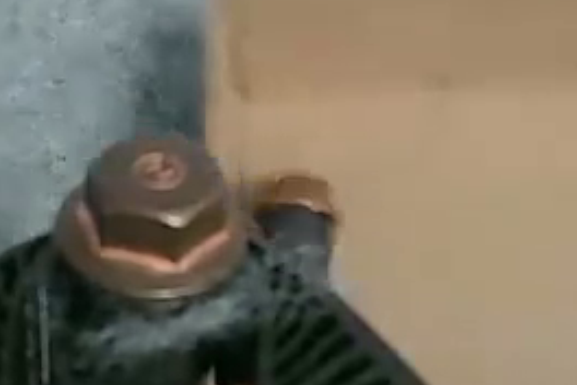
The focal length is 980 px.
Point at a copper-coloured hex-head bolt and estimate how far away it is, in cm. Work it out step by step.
Position in the image: (154, 228)
Opposite edges: (57, 217), (245, 217)
Size in pixels = 245 - 57 = 188 px
Physical size: about 2.1 cm
Depth = focal length * physical size / size in pixels = 980 * 2.1 / 188 = 10.9 cm
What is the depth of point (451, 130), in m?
0.239
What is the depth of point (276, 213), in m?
0.211
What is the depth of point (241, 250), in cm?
10.7
